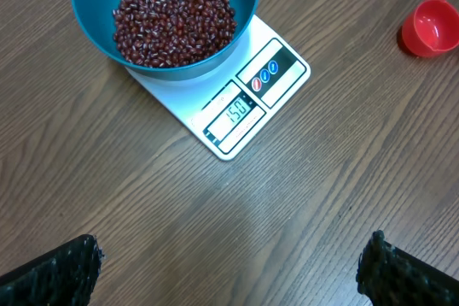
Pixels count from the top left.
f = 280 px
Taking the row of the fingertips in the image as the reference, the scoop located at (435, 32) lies above it.
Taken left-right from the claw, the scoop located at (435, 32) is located 25.2 cm to the right.
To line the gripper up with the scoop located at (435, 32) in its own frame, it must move 5.7 cm up.
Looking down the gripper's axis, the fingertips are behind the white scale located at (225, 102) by 23.5 cm.
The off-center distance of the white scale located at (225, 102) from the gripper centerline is 1.0 cm to the left.
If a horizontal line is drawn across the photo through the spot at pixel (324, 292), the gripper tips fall above it.
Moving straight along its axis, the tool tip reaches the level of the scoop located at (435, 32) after 30.6 cm.
